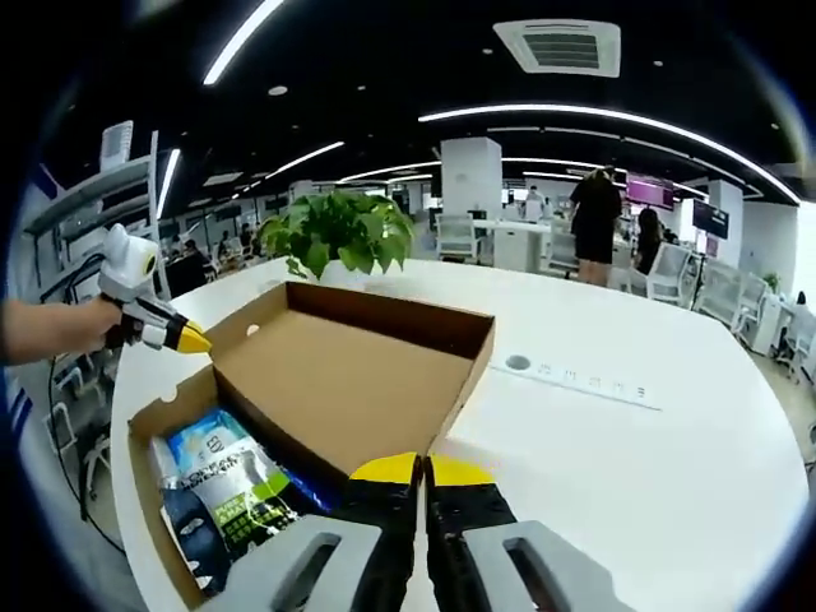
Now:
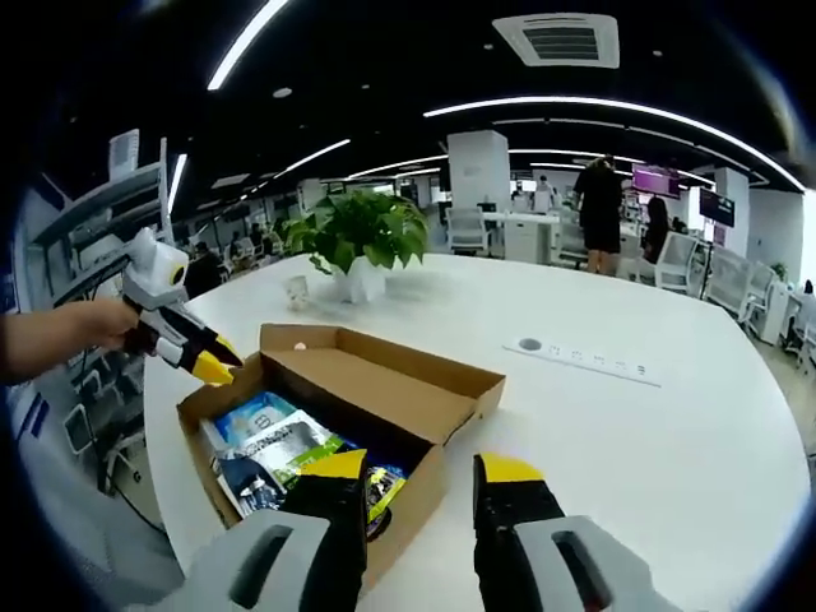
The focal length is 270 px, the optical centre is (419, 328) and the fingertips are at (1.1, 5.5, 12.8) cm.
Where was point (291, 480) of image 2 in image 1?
[229, 522]
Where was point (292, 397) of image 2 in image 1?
[243, 418]
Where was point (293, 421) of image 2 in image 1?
[241, 448]
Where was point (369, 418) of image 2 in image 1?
[311, 459]
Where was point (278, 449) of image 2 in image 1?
[221, 482]
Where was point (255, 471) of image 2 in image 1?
[195, 507]
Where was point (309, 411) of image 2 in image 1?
[257, 437]
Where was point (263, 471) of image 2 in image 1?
[203, 507]
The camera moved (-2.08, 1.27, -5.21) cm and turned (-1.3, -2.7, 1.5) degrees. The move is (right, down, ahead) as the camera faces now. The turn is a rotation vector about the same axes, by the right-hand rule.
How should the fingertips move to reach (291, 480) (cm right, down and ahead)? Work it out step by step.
In image 1: (229, 522)
Lens distortion: too large to triangulate
Depth by eye ≈ 18.1 cm
Right of the camera ≈ -10.7 cm
Down from the camera ≈ 12.7 cm
Offset = (right, down, depth) - fingertips = (-10.7, 12.7, 18.1) - (1.1, 5.5, 12.8) = (-11.8, 7.2, 5.3) cm
Would closing now pinch that exact spot? no
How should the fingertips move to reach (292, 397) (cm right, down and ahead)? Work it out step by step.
In image 1: (243, 418)
Lens distortion: too large to triangulate
Depth by eye ≈ 31.0 cm
Right of the camera ≈ -16.2 cm
Down from the camera ≈ 8.8 cm
Offset = (right, down, depth) - fingertips = (-16.2, 8.8, 31.0) - (1.1, 5.5, 12.8) = (-17.3, 3.3, 18.2) cm
Would closing now pinch that exact spot? no
